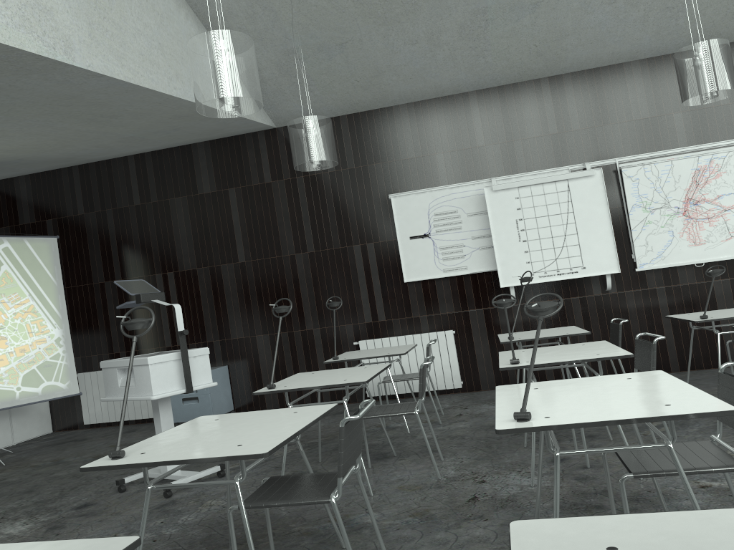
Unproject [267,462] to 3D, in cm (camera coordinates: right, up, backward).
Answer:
(-75, -142, -480)

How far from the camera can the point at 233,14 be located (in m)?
5.69

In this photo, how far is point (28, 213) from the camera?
8010 mm

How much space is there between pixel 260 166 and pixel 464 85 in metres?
2.49

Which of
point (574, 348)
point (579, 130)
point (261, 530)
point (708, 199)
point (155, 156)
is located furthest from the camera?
point (155, 156)

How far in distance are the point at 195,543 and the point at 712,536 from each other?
9.20ft

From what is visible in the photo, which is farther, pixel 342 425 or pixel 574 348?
pixel 574 348

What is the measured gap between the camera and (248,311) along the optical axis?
739cm

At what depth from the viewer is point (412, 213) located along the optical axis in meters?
7.00

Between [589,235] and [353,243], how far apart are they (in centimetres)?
252

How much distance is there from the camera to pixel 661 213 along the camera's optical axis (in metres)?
6.41

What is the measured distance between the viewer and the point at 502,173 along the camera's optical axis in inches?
270

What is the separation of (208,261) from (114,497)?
11.7 feet

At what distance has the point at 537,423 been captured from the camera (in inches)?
78.1

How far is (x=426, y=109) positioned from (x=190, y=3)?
108 inches

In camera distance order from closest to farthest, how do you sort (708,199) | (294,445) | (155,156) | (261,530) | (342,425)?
(342,425) → (261,530) → (294,445) → (708,199) → (155,156)

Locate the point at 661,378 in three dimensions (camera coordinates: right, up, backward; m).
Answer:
(1.16, -0.41, -2.50)

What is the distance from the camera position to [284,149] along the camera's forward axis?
738 centimetres

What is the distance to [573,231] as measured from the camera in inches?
255

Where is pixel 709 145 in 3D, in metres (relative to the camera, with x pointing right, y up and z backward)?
(3.48, 1.32, -6.46)

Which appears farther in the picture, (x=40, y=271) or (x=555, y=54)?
(x=40, y=271)

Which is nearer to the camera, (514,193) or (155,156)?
(514,193)

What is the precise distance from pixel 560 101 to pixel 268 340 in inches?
164
